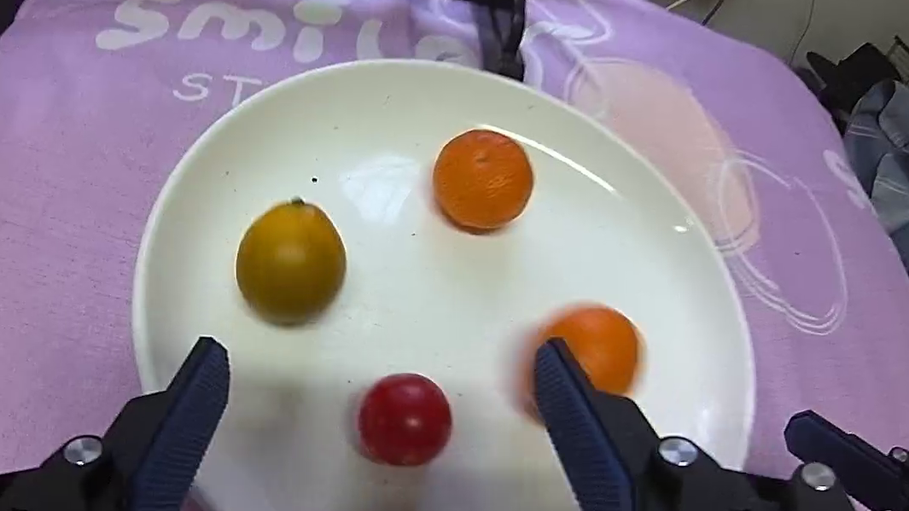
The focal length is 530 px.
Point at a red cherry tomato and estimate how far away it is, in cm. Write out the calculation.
Position in the image: (404, 413)
Edges: (358, 420), (451, 420)
Size in the image = 451 - 358 = 93 px
Real size ~ 2.9 cm
Distance from the camera = focal length * real size / size in the image = 530 * 2.9 / 93 = 16.5 cm
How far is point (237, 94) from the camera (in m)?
0.258
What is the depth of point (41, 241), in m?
0.187
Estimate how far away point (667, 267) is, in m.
0.237
